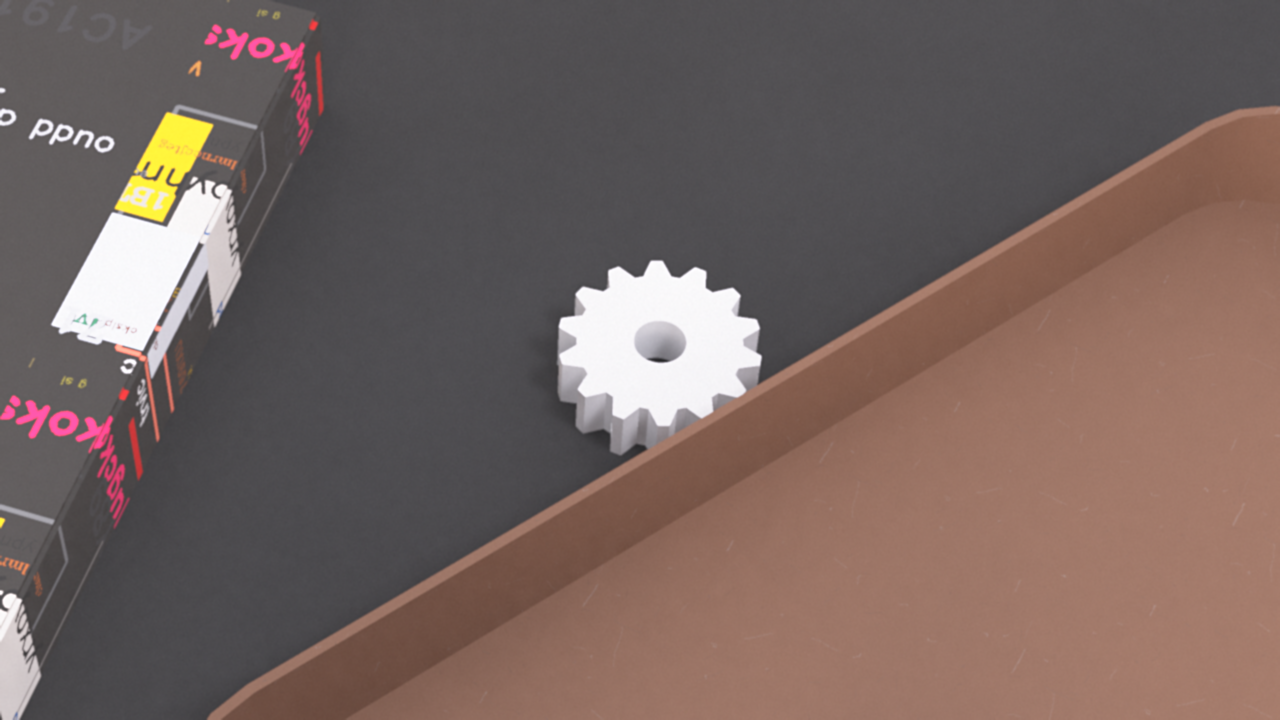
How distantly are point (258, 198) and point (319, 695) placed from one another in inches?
4.79

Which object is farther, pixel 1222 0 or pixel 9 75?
pixel 1222 0

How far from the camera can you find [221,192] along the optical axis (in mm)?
548

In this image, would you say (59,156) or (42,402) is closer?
(42,402)

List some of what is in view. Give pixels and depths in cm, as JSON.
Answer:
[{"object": "gear", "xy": [644, 332], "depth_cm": 55.6}]

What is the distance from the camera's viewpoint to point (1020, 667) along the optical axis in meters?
0.522

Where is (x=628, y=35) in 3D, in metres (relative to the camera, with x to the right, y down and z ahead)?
(-0.003, -0.073, 0.617)

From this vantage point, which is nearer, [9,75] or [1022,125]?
[9,75]

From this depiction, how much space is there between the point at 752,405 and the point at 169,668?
12.1cm

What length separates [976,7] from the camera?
62.8 centimetres

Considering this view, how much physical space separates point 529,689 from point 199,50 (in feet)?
0.508

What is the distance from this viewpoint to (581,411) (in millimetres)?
547

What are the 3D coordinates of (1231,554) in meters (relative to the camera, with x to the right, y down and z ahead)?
(0.116, 0.038, 0.540)

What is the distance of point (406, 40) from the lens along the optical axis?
0.613 metres

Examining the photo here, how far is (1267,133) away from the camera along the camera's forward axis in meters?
0.576

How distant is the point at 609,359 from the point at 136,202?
0.099 meters

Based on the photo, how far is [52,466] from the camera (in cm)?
50.7

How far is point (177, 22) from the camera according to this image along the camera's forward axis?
0.574 meters
